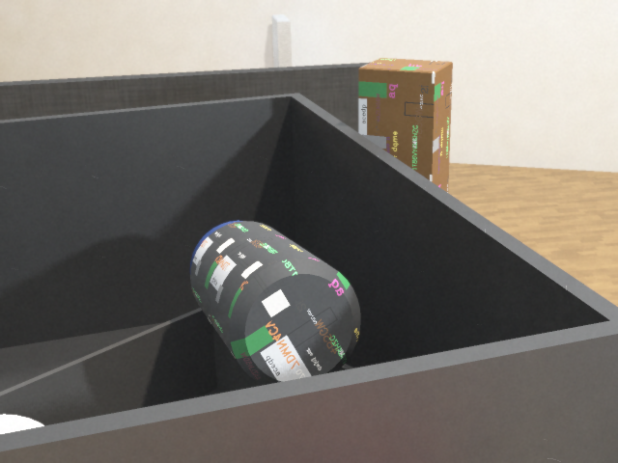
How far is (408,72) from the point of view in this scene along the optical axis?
51.8 cm

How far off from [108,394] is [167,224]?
16.8 cm

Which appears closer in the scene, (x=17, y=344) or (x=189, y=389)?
(x=189, y=389)

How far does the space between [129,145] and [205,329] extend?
15.1 cm

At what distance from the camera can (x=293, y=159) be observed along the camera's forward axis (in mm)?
649

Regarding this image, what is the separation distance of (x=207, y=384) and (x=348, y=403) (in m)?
0.313

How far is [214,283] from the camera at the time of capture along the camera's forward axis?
438 mm

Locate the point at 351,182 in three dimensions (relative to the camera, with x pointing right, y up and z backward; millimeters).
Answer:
(26, 30, -526)

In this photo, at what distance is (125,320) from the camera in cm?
65.2

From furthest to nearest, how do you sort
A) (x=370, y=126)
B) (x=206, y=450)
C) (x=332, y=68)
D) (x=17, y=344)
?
(x=332, y=68)
(x=17, y=344)
(x=370, y=126)
(x=206, y=450)

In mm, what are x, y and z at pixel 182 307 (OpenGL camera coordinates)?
(-98, -58, -663)

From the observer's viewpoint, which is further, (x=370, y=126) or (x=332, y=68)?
(x=332, y=68)

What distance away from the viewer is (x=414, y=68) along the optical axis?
1.722ft

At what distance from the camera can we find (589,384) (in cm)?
28.5

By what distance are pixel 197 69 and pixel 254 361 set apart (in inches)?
140.22

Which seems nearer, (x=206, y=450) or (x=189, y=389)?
(x=206, y=450)

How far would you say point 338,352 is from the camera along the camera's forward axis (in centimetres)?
40.7

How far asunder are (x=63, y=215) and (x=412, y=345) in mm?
282

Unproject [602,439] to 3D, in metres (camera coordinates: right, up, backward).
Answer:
(0.101, -0.072, -0.296)

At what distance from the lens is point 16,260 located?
61.1cm

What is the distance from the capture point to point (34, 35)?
13.146ft

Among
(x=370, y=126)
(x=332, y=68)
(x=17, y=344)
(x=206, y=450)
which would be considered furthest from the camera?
(x=332, y=68)

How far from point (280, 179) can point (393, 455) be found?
0.399 meters
